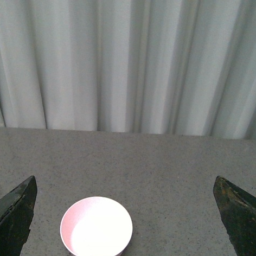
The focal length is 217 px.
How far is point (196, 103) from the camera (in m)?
0.69
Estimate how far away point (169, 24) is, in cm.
57.1
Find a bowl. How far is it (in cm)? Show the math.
Location: (96, 228)
Endpoints: (60, 228), (132, 228)
Size in pixels = 132 - 60 = 72 px
Real size ≈ 12.2 cm
Distance = focal length * real size / size in pixels = 217 * 12.2 / 72 = 36.8 cm
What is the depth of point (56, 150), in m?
0.63
